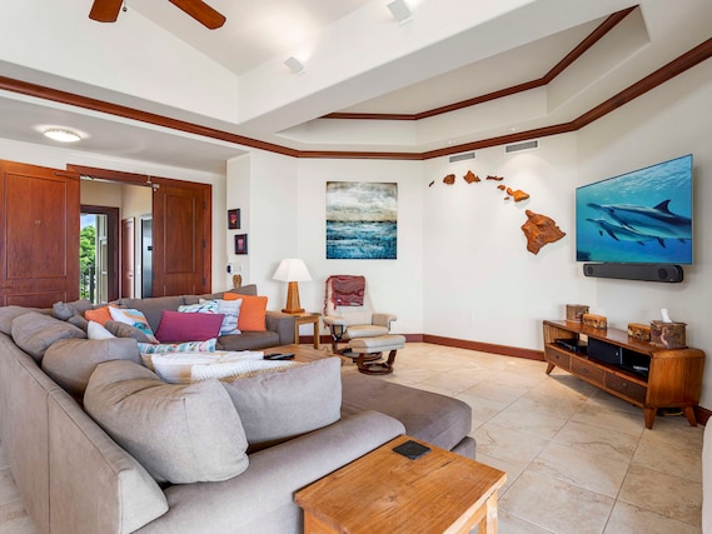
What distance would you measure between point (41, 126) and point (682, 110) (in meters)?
5.73

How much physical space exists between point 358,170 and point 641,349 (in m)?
3.94

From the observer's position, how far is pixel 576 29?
3.24 meters

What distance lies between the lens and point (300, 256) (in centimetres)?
553

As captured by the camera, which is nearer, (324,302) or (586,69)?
(586,69)

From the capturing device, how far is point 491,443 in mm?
2552

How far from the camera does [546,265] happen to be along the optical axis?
14.7 feet

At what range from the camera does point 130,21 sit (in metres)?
3.48

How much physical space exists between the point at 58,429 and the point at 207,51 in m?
3.73

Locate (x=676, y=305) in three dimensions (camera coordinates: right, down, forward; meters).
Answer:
(2.55, 0.31, 3.07)

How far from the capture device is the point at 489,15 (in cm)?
240

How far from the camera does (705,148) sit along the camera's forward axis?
2.82m

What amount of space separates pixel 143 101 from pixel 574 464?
173 inches

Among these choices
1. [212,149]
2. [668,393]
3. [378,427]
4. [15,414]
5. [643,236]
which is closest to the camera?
[378,427]

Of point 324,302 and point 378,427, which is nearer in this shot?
point 378,427

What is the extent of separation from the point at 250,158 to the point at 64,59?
82.9 inches

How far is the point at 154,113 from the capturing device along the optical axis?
4.00 meters

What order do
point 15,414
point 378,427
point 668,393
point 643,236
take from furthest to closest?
point 643,236, point 668,393, point 15,414, point 378,427

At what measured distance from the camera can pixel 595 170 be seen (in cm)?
400

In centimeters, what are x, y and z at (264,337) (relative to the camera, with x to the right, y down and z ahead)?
(-88, 68, 388)

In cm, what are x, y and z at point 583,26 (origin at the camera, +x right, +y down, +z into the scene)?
(188, -198, 321)

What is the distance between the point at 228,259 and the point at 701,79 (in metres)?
5.10

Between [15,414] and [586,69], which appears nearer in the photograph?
[15,414]
